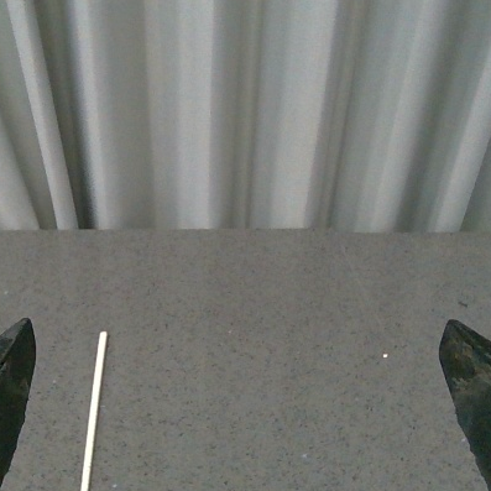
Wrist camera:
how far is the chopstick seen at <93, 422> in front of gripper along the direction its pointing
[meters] Still 0.198 meters.
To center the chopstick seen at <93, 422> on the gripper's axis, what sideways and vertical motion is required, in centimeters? It's 8.8 centimeters to the left and 28.4 centimeters down.
